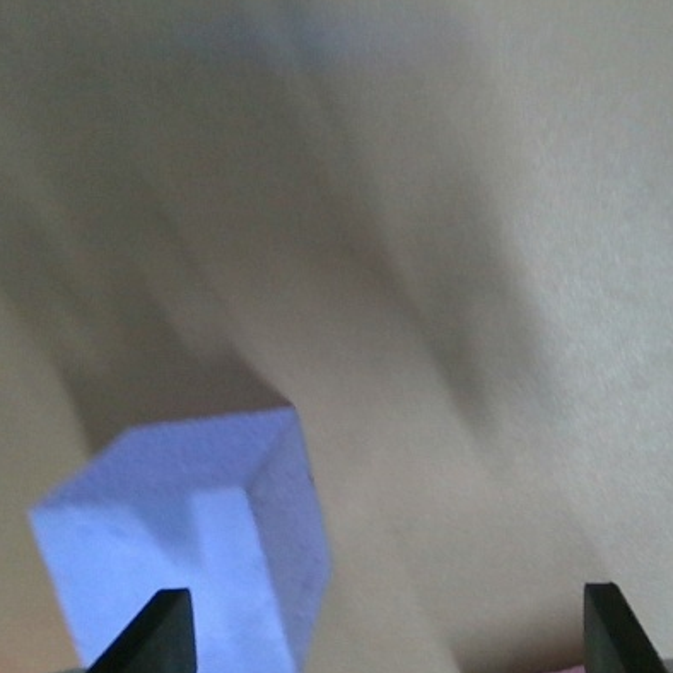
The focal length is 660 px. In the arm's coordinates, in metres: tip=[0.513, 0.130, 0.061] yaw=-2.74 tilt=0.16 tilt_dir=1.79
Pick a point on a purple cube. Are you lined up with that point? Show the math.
Purple cube: at (192, 564)
Spot straight below the gripper: (406, 475)
Error right in the picture ≈ -0.051 m
Error up in the picture ≈ 0.004 m
Picture right, in the arm's axes = (cos(yaw), sin(yaw)) = (cos(-2.74), sin(-2.74)) = (-0.920, -0.391)
Picture up, in the arm's axes = (-sin(yaw), cos(yaw)) = (0.391, -0.920)
Move = error right × picture right + error up × picture up = -0.051 × (-0.920, -0.391) + 0.004 × (0.391, -0.920) = (0.048, 0.016) m
Goal = tip + move = (0.513, 0.130) + (0.048, 0.016) = (0.561, 0.146) m
Distance to move = √(0.048² + 0.016²) = 0.051 m
Lined up (within 0.02 m)? 0.051 ≥ 0.02, so no
